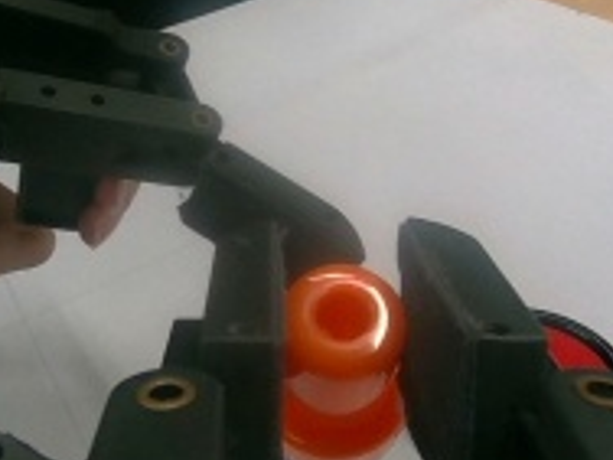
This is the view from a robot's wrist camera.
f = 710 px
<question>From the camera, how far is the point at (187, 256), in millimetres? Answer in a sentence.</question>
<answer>The point at (187, 256) lies at roughly 314 millimetres from the camera.</answer>
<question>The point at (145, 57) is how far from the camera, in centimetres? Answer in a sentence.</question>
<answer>The point at (145, 57) appears at a camera distance of 16.1 centimetres.</answer>
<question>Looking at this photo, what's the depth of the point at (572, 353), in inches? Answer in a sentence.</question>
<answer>The estimated depth of the point at (572, 353) from the camera is 9.2 inches.</answer>
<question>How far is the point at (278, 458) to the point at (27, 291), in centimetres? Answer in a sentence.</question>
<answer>The point at (27, 291) lies at a distance from the point at (278, 458) of about 26.0 centimetres.</answer>
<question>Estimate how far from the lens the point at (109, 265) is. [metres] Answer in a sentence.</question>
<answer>The depth of the point at (109, 265) is 0.314 metres.</answer>
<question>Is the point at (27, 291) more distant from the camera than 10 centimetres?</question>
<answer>Yes.</answer>
